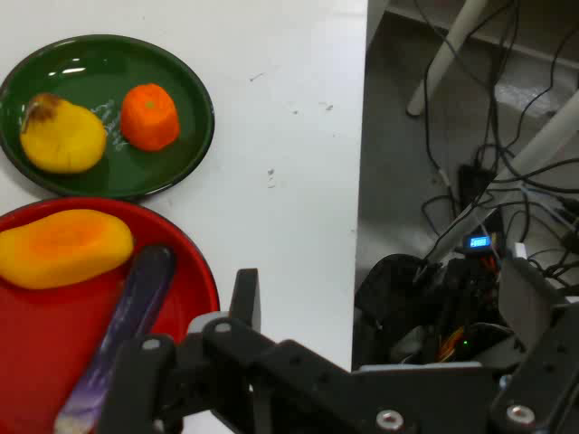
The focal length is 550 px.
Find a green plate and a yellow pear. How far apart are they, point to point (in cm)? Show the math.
Green plate: at (93, 70), depth ~ 64.1 cm
Yellow pear: at (63, 136), depth ~ 52.4 cm
Gap in the image plane ~ 9.5 cm
Depth gap = 64.1 - 52.4 = 11.7 cm
Straight-line distance = sqrt(gap in the image plane**2 + depth gap**2) = sqrt(9.5**2 + 11.7**2) = 15.1 cm
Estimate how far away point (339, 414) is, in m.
0.096
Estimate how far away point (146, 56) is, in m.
0.651
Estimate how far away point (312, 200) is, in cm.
62.9
